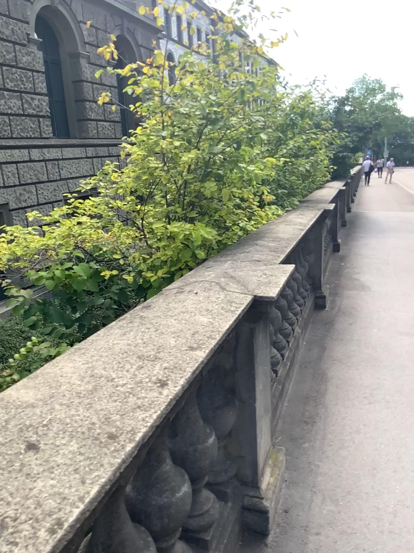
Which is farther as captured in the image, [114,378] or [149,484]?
[149,484]

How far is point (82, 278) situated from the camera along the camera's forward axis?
2.78m

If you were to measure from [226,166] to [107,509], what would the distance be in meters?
1.97

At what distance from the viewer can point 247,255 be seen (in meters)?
2.20

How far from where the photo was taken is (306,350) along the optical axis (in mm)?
3723

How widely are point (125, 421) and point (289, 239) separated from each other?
1.97 metres

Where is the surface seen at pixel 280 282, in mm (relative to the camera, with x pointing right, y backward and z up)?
(289, -1771, -49)

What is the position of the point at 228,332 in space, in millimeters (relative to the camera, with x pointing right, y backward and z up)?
(86, -1746, -239)

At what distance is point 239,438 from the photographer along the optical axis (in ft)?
6.19

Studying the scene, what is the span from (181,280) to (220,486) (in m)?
0.79

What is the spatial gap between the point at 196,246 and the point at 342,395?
1.42m

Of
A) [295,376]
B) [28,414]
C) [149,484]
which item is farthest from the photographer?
[295,376]

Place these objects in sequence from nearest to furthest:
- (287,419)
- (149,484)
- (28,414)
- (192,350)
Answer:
(28,414)
(192,350)
(149,484)
(287,419)

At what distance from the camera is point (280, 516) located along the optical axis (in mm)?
1968

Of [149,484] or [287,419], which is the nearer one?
[149,484]

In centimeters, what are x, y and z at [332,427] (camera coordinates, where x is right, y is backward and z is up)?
(72, -261, -90)

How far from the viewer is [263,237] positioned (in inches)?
105

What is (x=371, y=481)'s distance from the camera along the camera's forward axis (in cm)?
216

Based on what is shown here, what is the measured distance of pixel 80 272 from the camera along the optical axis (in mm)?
2783

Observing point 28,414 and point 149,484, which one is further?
point 149,484

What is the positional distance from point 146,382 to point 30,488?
0.33 metres

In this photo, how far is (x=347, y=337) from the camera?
3.96 meters

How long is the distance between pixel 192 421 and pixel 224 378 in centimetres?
28
